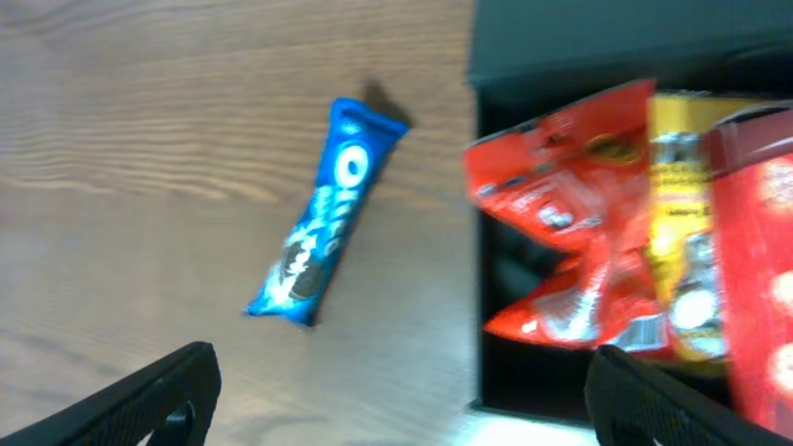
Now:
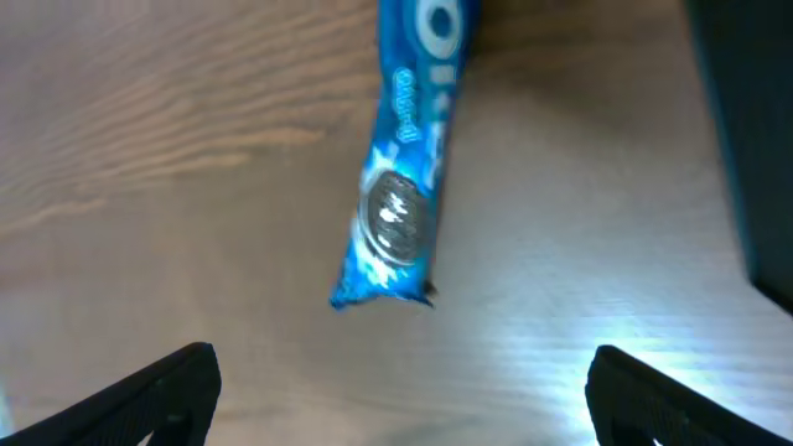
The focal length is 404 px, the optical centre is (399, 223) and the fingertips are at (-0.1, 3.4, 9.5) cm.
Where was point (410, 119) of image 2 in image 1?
[322, 214]
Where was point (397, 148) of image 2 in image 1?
[305, 230]
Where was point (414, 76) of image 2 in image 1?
[332, 191]
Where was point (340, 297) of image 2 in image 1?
[250, 308]
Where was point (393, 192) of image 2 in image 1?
[299, 254]
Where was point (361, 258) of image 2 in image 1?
[271, 287]
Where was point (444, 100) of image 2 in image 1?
[346, 208]
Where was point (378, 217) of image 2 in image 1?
[288, 266]
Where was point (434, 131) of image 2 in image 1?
[334, 224]
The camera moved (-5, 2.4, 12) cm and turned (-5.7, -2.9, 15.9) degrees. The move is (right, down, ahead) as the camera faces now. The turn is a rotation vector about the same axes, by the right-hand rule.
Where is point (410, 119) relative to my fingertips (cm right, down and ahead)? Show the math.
Same point in image 1: (322, 214)
Lens distortion: small
With the camera's turn undone = (322, 214) rotated by (5.7, 2.9, -15.9) degrees = (337, 193)
Shift in y = 193 - 119 = 74 px
Pixels from centre = 193 - 223 = -30 px
Depth = (focal length * move down - pixels from centre * move ahead) / shift = (404 * 2.4 - (-30) * 12) / 74 = (969.6 - (-360)) / 74 = 1329.6 / 74 = 18.0 cm
Right of the camera = (x - centre x) * depth / focal length = (410 - 399) * 18.0 / 404 = 0.5 cm
Down from the camera = (y - centre y) * depth / focal length = (119 - 223) * 18.0 / 404 = -4.6 cm
From the fingertips = (right, down, depth) - fingertips = (0.5, -4.6, 18.0) - (-0.1, 3.4, 9.5) = (0.6, -8.0, 8.5) cm
If I closed now, would that point be between the fingertips? no
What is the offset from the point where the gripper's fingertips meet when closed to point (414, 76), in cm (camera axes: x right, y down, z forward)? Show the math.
Same point in image 1: (332, 191)
Lens distortion: small
With the camera's turn undone = (332, 191) rotated by (5.7, 2.9, -15.9) degrees = (340, 168)
Shift in y = 168 - 76 = 92 px
Pixels from centre = 168 - 223 = -55 px
Depth = (focal length * move down - pixels from centre * move ahead) / shift = (404 * 2.4 - (-55) * 12) / 92 = (969.6 - (-660)) / 92 = 1629.6 / 92 = 17.7 cm
Right of the camera = (x - centre x) * depth / focal length = (414 - 399) * 17.7 / 404 = 0.7 cm
Down from the camera = (y - centre y) * depth / focal length = (76 - 223) * 17.7 / 404 = -6.4 cm
From the fingertips = (right, down, depth) - fingertips = (0.7, -6.4, 17.7) - (-0.1, 3.4, 9.5) = (0.8, -9.8, 8.2) cm
If I closed now, would that point be between the fingertips? no
